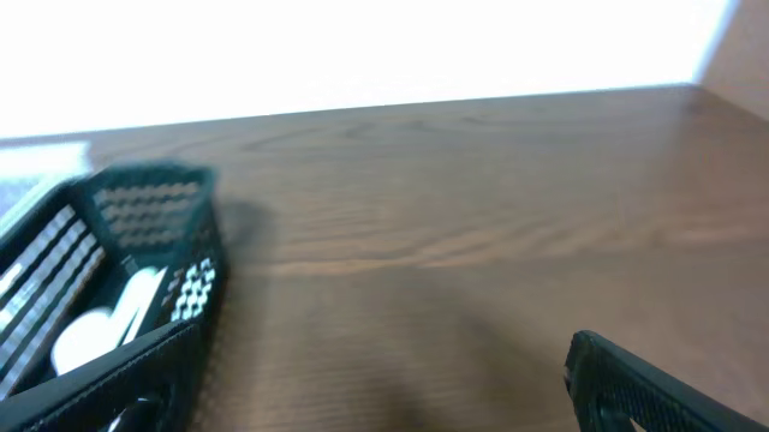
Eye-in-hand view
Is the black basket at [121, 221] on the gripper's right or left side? Left
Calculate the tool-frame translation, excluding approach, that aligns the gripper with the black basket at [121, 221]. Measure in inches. 9 in to the left, then 3 in down
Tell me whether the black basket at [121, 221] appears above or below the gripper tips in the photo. Above
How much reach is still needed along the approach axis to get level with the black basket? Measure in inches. 9 in
